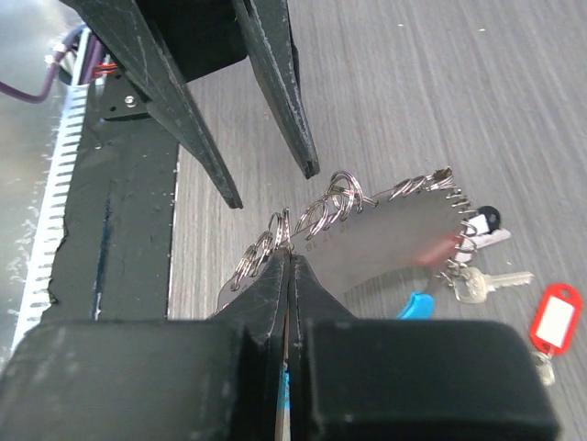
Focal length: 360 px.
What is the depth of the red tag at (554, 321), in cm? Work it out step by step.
Real size ≈ 4.7 cm
Edges: (544, 352), (568, 285)
Size in the image = √((568 − 544)² + (352 − 285)²) = 71 px
Depth = focal length × real size ÷ size in the image = 360 × 4.7 ÷ 71 = 23.8 cm
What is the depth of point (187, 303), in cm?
27.2
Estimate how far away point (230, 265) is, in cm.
27.8
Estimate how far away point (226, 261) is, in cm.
27.9
